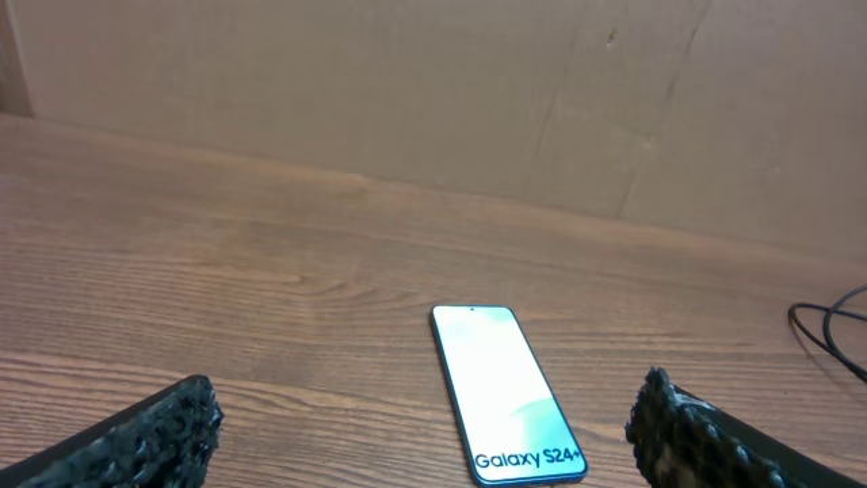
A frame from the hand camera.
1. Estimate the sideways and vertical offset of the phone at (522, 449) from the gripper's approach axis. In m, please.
0.055 to the right, 0.163 down
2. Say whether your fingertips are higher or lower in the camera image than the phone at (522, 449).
higher
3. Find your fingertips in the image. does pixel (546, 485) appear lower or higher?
lower
